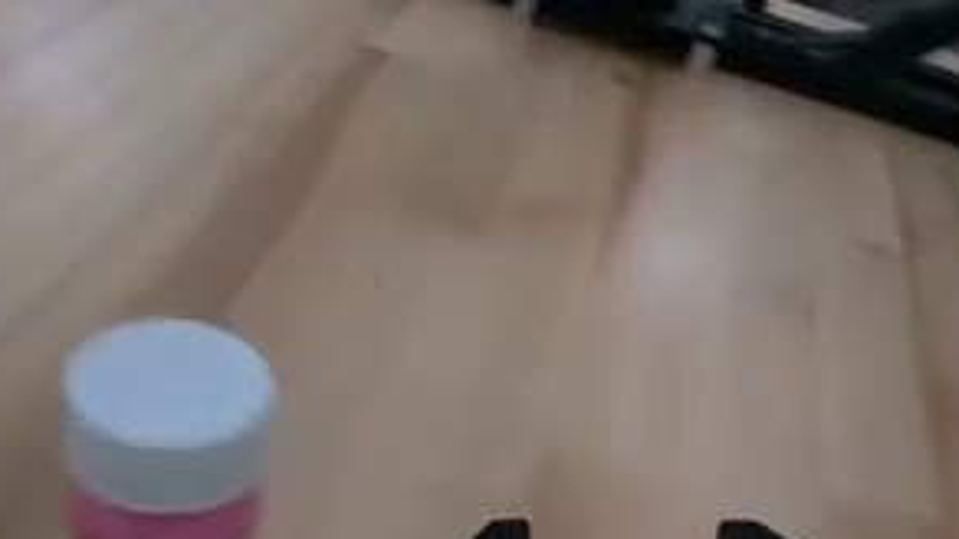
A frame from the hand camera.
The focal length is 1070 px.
Prompt: Would you mind estimating how wide the white cap at (x=172, y=386) is in millimetres? Digits only.
Response: 35

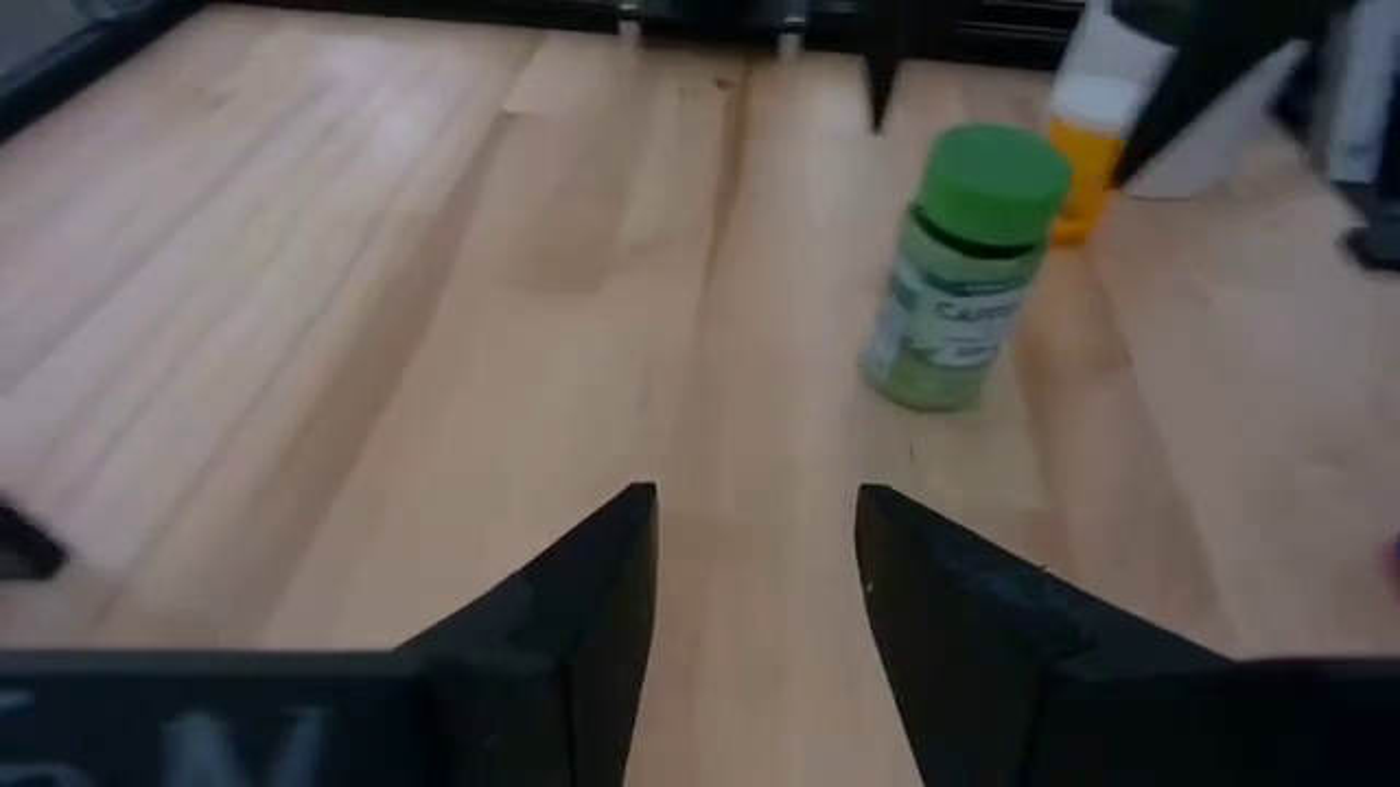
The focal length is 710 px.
Prompt: Would you mind estimating how wide the green cap is in millimetres? Digits only.
Response: 41

